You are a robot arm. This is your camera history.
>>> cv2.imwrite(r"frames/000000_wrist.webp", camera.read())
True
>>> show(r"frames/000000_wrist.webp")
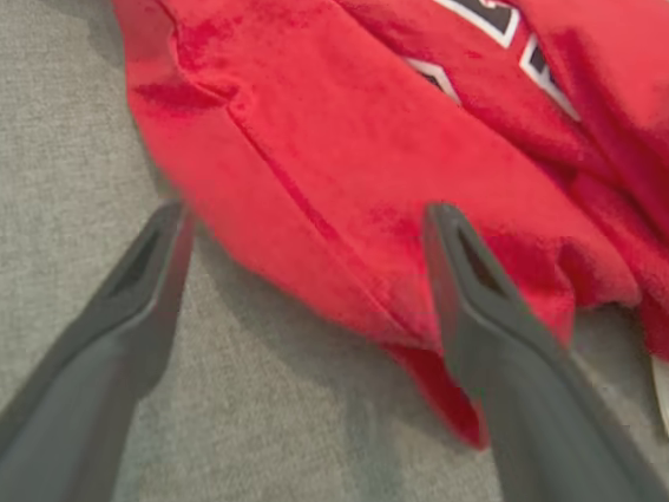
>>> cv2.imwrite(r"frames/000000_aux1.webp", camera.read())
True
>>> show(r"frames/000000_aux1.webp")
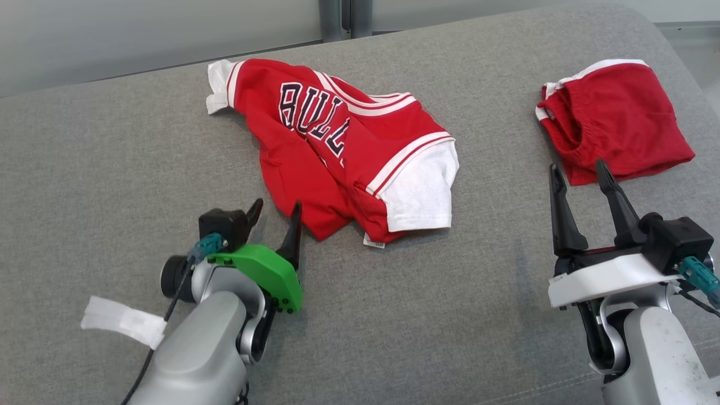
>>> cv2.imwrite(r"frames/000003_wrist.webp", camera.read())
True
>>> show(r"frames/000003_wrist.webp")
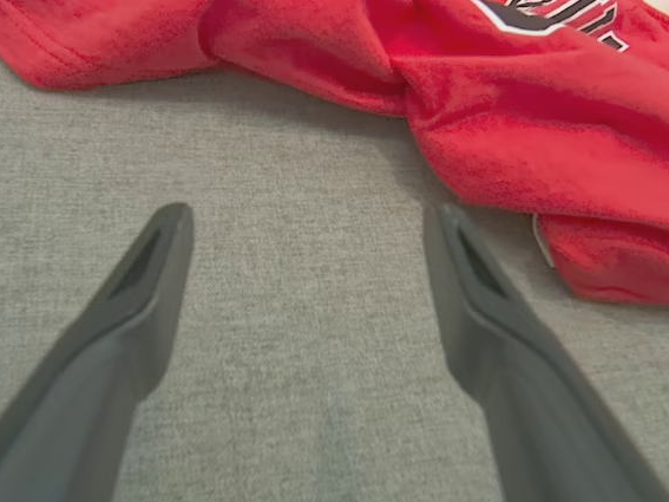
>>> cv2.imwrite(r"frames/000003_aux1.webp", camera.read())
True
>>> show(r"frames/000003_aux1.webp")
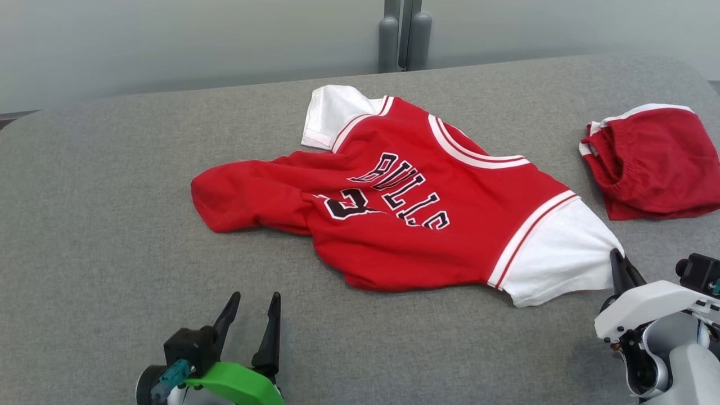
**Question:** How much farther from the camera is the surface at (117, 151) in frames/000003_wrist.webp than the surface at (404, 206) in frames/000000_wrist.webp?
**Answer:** 4.7 cm

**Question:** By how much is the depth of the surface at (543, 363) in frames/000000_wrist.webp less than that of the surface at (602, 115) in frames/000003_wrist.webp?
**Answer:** 11.5 cm

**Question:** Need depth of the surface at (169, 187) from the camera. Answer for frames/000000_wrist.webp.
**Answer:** 15.3 cm

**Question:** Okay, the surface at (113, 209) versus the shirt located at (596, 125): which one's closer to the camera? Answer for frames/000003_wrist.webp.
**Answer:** the surface at (113, 209)

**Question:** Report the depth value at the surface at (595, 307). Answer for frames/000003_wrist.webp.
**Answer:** 19.5 cm

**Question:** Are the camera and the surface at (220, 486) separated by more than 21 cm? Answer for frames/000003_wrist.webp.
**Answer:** no

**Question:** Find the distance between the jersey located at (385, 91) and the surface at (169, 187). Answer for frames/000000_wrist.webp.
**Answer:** 6.3 cm

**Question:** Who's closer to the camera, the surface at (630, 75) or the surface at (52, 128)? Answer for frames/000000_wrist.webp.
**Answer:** the surface at (630, 75)

